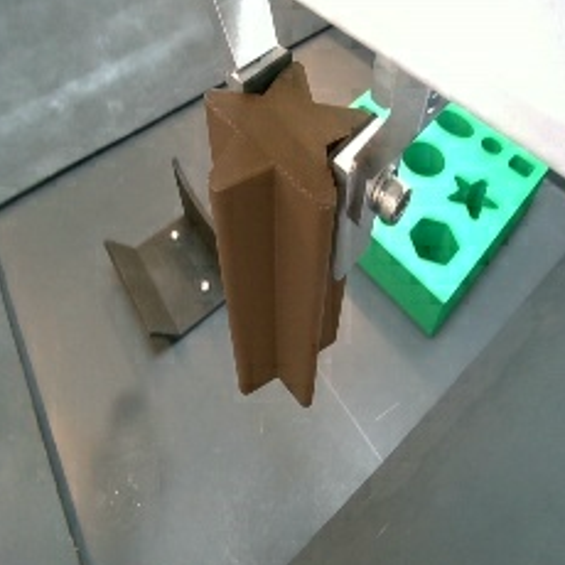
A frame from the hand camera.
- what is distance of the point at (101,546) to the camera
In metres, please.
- 0.331m
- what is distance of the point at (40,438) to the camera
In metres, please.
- 0.364m
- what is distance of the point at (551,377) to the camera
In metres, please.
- 0.313m
